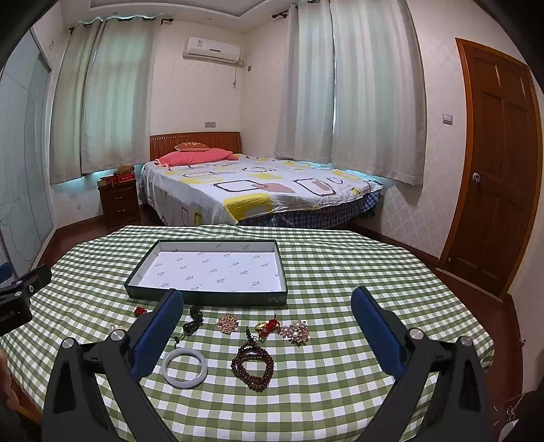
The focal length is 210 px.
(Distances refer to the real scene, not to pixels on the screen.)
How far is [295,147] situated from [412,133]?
122.2 centimetres

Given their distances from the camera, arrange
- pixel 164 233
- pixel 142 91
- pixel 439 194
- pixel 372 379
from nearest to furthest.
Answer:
pixel 372 379, pixel 164 233, pixel 439 194, pixel 142 91

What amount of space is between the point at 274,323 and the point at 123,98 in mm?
2762

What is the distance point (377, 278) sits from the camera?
449 mm

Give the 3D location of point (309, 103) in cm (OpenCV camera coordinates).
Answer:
(45.2, -133.6, 180.2)

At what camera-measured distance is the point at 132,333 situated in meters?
0.068

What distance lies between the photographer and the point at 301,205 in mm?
1004

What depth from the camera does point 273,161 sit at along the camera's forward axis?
87.99 inches

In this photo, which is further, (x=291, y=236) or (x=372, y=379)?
(x=291, y=236)

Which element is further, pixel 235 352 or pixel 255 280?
pixel 255 280

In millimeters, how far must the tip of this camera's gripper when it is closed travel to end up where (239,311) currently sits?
257

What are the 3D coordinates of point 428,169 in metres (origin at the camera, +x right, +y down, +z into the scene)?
(1.282, -0.504, 1.210)

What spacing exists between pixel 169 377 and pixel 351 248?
0.570 metres

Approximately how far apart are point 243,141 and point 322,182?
2.041 m

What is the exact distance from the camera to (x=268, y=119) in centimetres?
242.0

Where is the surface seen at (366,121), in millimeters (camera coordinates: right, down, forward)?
(854, -947, 1427)

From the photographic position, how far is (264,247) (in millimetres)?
552

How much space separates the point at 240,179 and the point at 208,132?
1997mm

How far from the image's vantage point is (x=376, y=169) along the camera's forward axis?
1493 millimetres

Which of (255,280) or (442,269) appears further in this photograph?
(442,269)

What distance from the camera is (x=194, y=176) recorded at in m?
1.277

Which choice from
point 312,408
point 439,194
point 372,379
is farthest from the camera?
point 439,194

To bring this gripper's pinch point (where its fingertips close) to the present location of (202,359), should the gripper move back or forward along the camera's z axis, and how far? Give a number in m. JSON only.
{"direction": "forward", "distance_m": 0.123}

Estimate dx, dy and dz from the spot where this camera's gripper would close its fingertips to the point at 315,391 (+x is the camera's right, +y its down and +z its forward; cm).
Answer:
(6.6, 17.5, 8.5)

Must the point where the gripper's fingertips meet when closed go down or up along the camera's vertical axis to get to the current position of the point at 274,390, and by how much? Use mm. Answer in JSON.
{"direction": "down", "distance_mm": 171}

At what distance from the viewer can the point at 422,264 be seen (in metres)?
0.499

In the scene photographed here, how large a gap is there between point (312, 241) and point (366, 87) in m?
1.617
